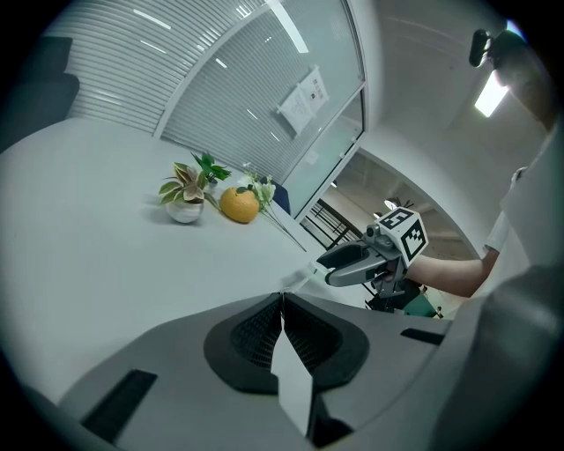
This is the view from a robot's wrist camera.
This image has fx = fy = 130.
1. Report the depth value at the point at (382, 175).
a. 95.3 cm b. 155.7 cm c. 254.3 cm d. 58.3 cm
c
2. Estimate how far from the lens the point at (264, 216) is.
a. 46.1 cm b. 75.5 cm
a
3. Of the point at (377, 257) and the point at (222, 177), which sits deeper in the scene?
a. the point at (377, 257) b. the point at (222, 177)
b
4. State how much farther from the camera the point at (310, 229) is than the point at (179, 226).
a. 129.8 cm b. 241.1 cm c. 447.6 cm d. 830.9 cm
b
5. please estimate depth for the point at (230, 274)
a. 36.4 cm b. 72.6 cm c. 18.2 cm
c
